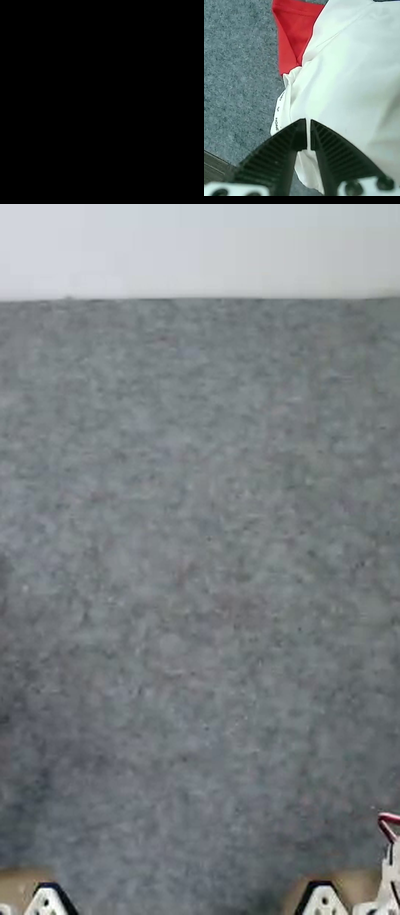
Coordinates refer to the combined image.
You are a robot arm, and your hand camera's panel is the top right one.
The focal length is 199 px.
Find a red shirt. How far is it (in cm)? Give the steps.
Pixel: (293, 33)
Edge pixels: (283, 73), (299, 0)
Size in pixels = √((299 − 283)² + (73 − 0)²) = 75 px
Real size ≈ 9.5 cm
Distance = focal length × real size ÷ size in pixels = 199 × 9.5 ÷ 75 = 25.2 cm
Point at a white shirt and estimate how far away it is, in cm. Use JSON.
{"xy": [375, 81], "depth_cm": 16.2}
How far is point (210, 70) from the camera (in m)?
0.31
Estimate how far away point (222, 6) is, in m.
0.29
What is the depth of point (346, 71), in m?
0.17
